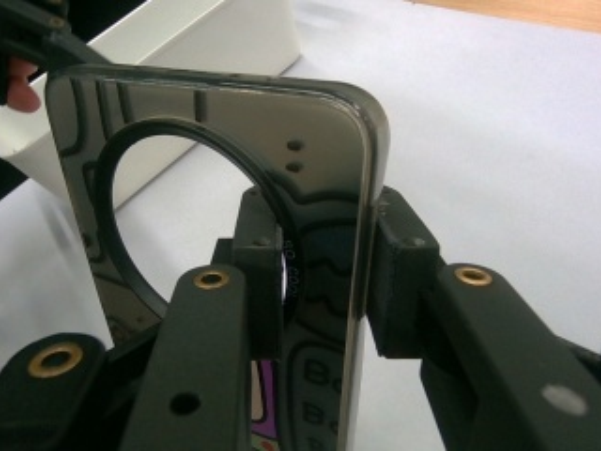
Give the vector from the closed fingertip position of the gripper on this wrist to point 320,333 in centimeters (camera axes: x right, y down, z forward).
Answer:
(-0.1, 1.5, -2.2)

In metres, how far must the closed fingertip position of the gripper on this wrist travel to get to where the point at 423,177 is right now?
0.192

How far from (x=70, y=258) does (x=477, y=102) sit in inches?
14.04

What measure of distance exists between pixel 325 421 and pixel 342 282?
38 millimetres

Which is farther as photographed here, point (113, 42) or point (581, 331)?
point (113, 42)

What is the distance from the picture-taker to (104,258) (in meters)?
0.109

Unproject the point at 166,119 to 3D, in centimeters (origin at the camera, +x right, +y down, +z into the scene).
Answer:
(-2.9, -2.3, 8.6)

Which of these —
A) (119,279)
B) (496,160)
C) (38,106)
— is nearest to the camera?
(119,279)

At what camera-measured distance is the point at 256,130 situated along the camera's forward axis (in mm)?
81

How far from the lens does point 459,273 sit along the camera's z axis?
2.96 inches

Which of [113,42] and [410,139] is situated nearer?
[410,139]

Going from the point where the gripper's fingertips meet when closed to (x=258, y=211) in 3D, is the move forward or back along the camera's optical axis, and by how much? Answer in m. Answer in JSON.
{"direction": "back", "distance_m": 0.024}

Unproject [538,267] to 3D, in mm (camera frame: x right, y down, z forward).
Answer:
(128, 23, 223)

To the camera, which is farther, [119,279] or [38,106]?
[38,106]

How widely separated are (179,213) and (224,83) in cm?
27.4

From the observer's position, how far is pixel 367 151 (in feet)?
0.249

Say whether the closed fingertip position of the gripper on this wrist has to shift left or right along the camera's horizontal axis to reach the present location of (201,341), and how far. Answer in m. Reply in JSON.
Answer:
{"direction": "left", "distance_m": 0.020}

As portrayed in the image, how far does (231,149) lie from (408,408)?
171mm

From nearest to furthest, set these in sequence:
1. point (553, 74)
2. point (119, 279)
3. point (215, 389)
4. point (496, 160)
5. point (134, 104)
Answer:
point (215, 389) → point (134, 104) → point (119, 279) → point (496, 160) → point (553, 74)

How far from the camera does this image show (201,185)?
1.150 ft

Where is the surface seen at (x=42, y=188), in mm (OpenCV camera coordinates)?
(-272, -38, 418)

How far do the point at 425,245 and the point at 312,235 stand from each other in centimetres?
2.3

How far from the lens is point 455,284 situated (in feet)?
0.236

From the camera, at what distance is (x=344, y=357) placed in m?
0.091

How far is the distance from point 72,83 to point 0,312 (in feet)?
1.109

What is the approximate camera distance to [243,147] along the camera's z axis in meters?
0.084

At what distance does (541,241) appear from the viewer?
0.231 m
